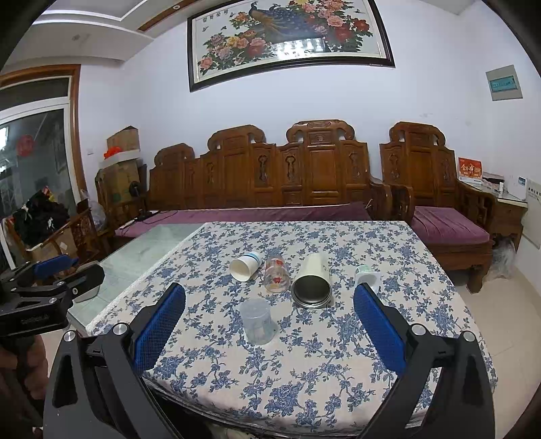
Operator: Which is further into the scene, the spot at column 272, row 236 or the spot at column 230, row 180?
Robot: the spot at column 230, row 180
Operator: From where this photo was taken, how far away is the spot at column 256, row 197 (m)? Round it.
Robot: approx. 1.7 meters
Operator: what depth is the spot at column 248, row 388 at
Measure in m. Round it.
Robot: approx. 0.3 meters
